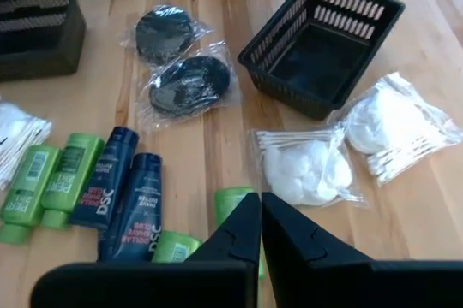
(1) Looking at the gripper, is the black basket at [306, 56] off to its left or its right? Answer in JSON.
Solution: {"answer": "right"}
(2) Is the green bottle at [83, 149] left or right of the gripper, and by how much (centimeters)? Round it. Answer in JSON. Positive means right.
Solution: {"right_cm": -17}
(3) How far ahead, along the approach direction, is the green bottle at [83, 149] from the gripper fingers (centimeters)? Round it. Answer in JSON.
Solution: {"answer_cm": 17}
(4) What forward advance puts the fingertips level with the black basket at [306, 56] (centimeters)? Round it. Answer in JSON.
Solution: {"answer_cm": 26}
